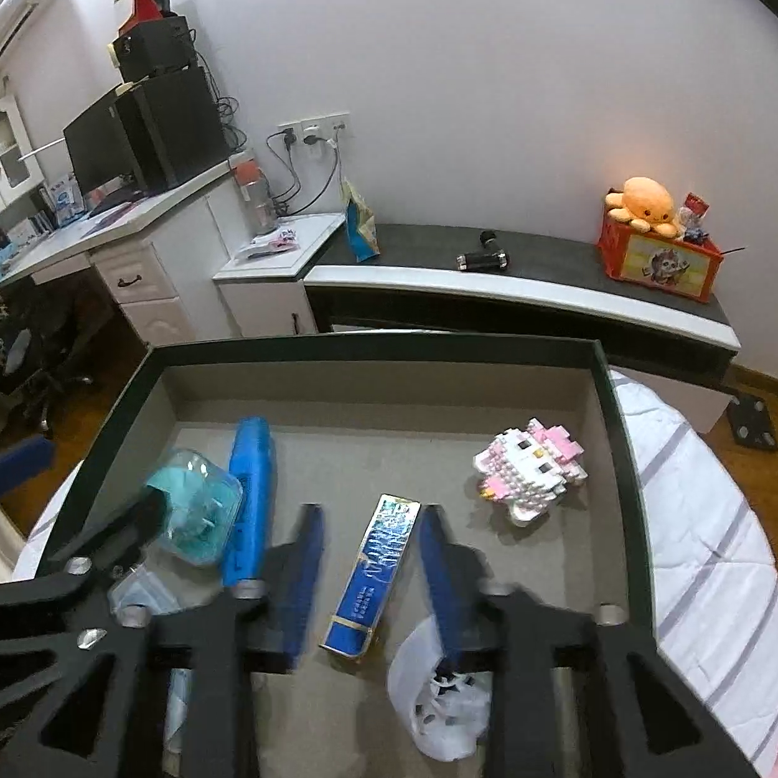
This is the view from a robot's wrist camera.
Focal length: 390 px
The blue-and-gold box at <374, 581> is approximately 0.7 inches in width.
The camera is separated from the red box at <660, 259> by 27.1 inches.
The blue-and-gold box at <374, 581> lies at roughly 6.1 inches from the camera.
